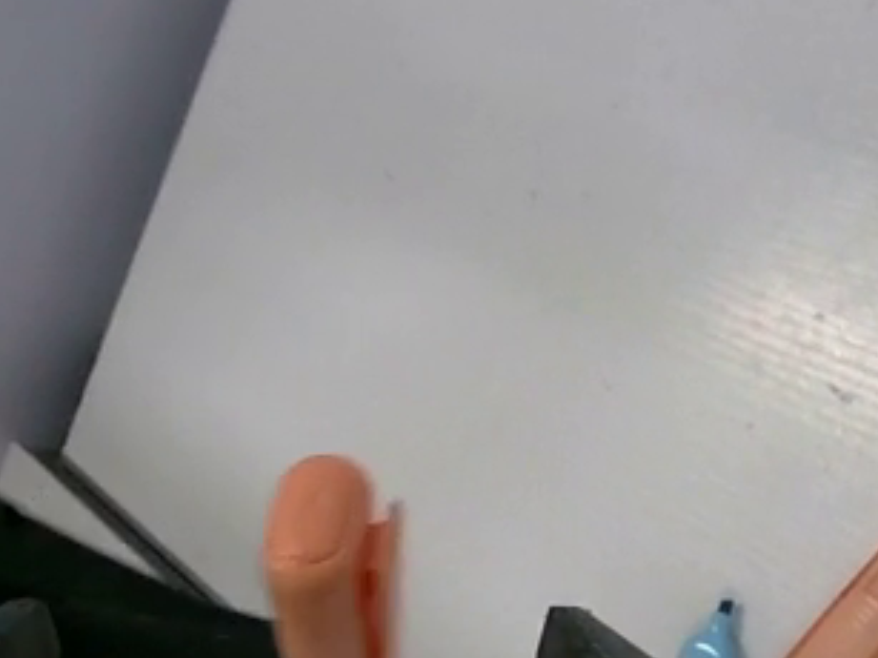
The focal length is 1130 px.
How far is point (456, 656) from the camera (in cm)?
52.4
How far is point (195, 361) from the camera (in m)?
0.67
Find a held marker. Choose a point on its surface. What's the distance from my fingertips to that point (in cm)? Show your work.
Where the fingertips would meet: at (289, 634), depth ≈ 14.9 cm
Held marker: at (333, 596), depth ≈ 16.0 cm
Ahead = object depth - fingertip depth = 16.0 - 14.9 = 1.1 cm
Right of the fingertips ≈ 0.6 cm
Down from the fingertips ≈ -0.4 cm
Distance = √(ahead² + right² + down²) = √(1.1² + 0.6² + (-0.4)²) = 1.3 cm
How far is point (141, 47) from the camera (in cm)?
69.8
